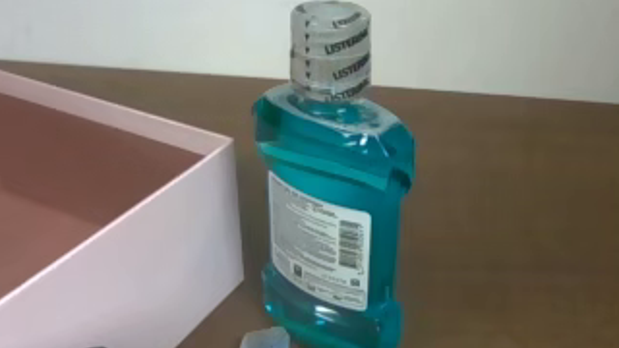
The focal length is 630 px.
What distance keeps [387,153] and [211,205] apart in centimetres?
11.4

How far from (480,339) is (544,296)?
0.057 metres

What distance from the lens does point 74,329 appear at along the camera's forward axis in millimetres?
271

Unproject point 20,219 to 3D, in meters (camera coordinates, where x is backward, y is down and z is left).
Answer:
(-0.427, 0.028, 0.176)

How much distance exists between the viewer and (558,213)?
433 mm

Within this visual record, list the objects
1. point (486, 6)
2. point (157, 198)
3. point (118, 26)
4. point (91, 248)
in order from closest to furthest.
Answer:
point (91, 248)
point (157, 198)
point (486, 6)
point (118, 26)

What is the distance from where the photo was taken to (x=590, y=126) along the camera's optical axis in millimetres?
555

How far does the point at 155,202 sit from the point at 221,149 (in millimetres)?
47

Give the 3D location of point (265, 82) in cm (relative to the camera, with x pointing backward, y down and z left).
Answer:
(-63.1, -9.0, 4.0)

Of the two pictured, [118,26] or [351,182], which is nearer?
[351,182]

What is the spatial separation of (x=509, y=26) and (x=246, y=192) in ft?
0.991

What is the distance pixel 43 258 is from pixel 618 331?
1.091 ft

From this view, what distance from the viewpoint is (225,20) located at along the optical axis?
24.20 inches

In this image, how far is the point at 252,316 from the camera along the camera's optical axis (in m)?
0.353

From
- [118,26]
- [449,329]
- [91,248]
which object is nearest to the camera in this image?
[91,248]

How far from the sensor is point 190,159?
344mm

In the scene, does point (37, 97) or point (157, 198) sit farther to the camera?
point (37, 97)

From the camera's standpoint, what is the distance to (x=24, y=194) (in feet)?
1.446

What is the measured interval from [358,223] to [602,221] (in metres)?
0.246

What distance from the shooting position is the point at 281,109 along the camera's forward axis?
0.874 feet

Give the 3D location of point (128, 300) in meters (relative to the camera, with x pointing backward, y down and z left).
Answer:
(-0.294, 0.055, 0.077)

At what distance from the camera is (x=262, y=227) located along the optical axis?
1.384 ft

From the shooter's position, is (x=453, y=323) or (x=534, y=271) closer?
(x=453, y=323)
